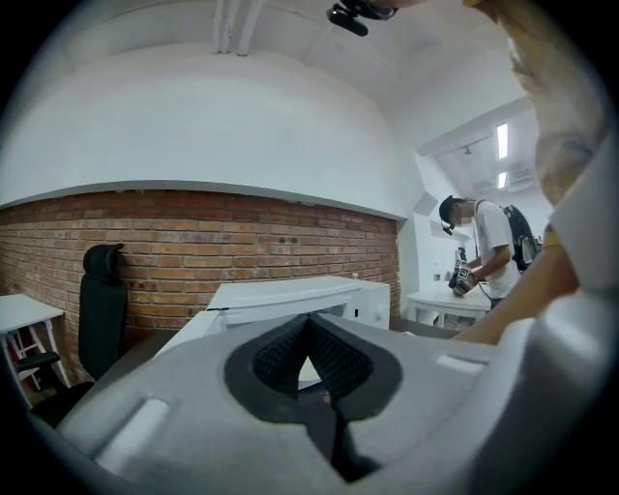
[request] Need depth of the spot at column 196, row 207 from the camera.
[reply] Close to 0.621 meters.
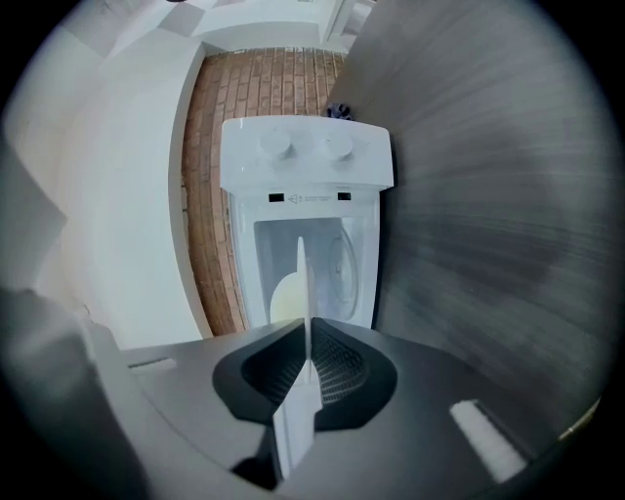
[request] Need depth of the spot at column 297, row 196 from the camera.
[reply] Close to 0.211 meters.
